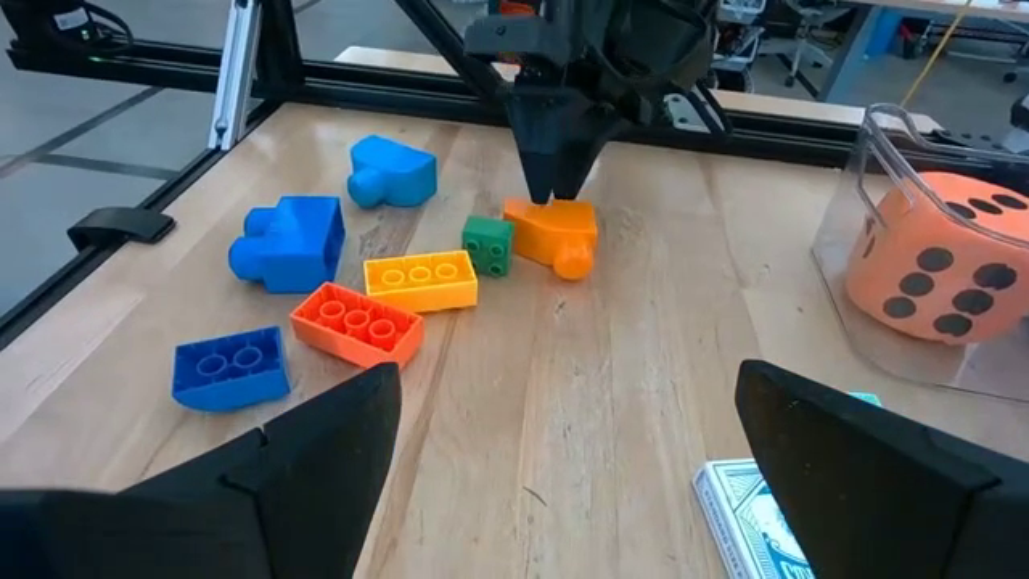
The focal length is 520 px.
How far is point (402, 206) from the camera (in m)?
0.40
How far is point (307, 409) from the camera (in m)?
0.08
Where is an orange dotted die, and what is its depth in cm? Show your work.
Location: (938, 267)
Edges: (937, 172), (937, 340)
Size in pixels = 340 - 172 = 168 px
Actual size ≈ 10.4 cm
Depth = focal length · actual size / size in pixels = 520 · 10.4 / 168 = 32.2 cm
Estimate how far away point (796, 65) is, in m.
3.40
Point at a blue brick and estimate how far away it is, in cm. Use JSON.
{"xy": [283, 256], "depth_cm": 30.0}
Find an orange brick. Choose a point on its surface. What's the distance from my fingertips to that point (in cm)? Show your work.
Where the fingertips would meet: pixel (567, 380), depth ≈ 10.9 cm
Orange brick: pixel (351, 327), depth ≈ 27.4 cm
Ahead = object depth - fingertip depth = 27.4 - 10.9 = 16.5 cm
Right of the fingertips ≈ -9.8 cm
Down from the fingertips ≈ 0.0 cm
Total distance = √(ahead² + right² + down²) = √(16.5² + (-9.8)² + 0.0²) = 19.2 cm
